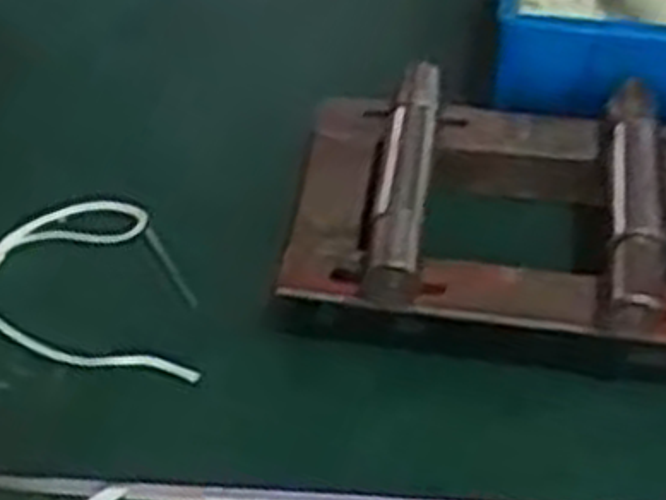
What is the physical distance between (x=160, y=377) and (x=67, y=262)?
8.0 cm

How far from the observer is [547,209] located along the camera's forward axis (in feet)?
2.030

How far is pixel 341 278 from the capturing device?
54.9 cm

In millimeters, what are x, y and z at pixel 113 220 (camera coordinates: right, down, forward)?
(-102, -14, 618)

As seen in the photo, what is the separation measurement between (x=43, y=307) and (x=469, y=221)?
0.193 m

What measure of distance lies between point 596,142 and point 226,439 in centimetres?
21.7

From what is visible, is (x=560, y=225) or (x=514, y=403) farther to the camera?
(x=560, y=225)

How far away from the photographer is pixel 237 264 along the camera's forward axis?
59.1 centimetres

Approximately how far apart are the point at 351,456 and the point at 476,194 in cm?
14.8

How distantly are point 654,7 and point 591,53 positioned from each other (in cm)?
7.1

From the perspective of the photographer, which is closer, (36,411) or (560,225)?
(36,411)

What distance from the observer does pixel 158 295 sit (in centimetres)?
58.6

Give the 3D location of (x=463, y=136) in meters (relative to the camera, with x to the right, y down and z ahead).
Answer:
(0.059, -0.052, 0.623)

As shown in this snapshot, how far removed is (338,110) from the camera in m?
0.643

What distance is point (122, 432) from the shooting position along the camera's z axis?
0.534 m

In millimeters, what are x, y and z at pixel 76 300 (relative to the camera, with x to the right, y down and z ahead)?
(-112, 22, 582)

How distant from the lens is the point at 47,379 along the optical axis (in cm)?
55.6

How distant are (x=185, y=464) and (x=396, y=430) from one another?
0.275 feet

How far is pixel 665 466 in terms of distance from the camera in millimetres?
524

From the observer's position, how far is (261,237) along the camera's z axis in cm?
60.0

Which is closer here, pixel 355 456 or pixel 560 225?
pixel 355 456
